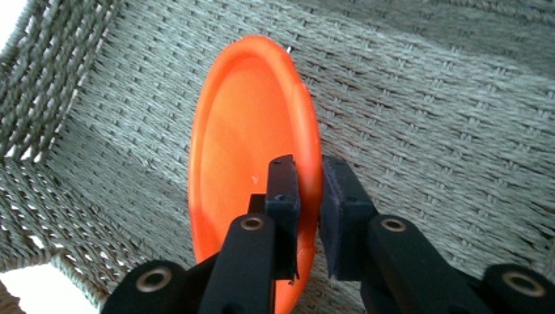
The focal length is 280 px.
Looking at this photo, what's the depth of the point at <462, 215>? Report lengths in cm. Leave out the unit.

15.9

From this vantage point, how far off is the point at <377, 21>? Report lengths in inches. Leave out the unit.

7.4

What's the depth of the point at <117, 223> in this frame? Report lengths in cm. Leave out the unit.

24.3

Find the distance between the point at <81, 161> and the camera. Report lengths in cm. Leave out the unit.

26.6

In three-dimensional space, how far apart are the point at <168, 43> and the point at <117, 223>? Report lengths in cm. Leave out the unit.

16.2

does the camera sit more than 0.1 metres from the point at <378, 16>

yes

